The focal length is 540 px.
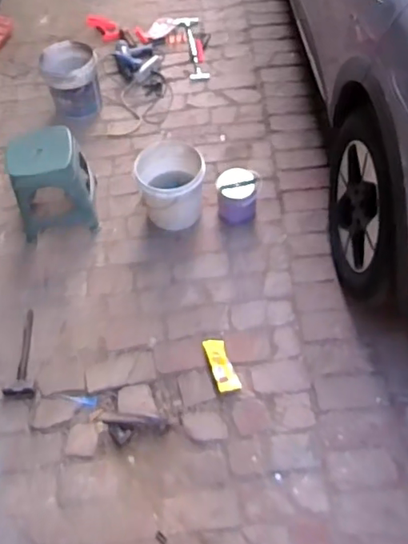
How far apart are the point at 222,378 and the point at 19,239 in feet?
3.411

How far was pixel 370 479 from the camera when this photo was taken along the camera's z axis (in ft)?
5.154

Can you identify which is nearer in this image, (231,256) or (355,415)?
(355,415)

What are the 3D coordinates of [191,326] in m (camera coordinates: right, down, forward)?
(-0.045, 0.196, 1.936)

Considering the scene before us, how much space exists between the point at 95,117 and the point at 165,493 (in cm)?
171.8

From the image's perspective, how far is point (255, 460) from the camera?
1653mm

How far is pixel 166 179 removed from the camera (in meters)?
2.111

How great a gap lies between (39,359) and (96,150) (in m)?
1.043

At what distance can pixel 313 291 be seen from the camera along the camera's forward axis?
78.14 inches

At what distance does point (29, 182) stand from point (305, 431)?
52.55 inches

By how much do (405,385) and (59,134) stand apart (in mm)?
1490

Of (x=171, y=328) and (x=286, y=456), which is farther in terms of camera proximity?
(x=171, y=328)

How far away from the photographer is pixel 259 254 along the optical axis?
2.099 metres

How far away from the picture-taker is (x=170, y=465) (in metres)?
1.683

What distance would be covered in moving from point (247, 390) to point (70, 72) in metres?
1.594

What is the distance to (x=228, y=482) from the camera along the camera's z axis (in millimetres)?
1625

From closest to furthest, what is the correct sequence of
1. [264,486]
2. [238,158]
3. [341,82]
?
[264,486] < [341,82] < [238,158]

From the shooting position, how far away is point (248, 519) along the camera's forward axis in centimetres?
155.7

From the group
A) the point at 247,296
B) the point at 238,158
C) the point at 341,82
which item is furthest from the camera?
the point at 238,158

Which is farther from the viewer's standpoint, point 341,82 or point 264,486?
point 341,82

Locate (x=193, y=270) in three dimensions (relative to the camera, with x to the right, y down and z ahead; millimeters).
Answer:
(-42, -7, 2057)

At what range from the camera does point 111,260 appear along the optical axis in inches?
83.07

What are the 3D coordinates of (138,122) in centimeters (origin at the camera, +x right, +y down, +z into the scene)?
(-30.6, -69.8, 252.2)
